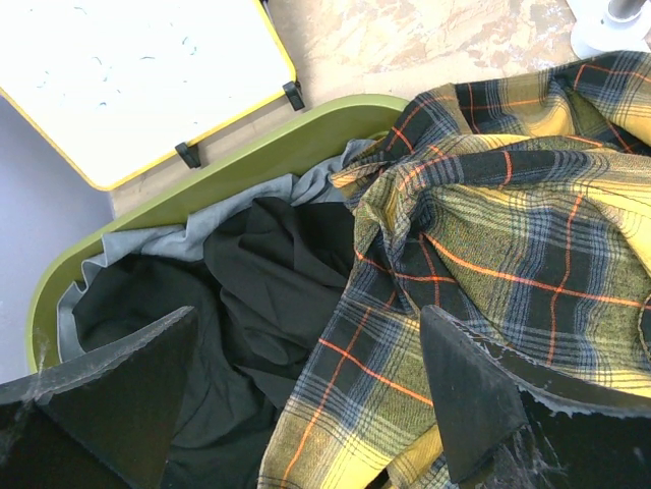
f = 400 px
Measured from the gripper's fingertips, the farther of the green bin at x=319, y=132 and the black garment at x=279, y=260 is the green bin.
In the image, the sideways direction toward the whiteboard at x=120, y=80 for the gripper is left.
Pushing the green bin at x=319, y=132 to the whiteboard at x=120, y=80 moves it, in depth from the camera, farther
